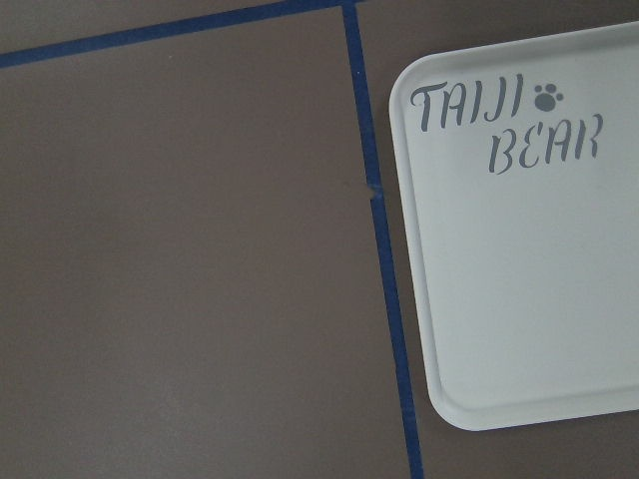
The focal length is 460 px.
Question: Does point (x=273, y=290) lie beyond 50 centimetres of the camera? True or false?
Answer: false

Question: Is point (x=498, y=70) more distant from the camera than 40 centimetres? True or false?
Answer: false

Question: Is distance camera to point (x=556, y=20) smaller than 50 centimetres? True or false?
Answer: true

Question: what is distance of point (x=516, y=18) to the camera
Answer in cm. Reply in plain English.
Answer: The camera is 31.9 centimetres from point (x=516, y=18).

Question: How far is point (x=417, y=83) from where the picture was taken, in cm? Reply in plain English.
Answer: The depth is 32.3 centimetres.

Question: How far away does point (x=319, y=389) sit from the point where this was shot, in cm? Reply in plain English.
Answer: Roughly 35.1 centimetres.

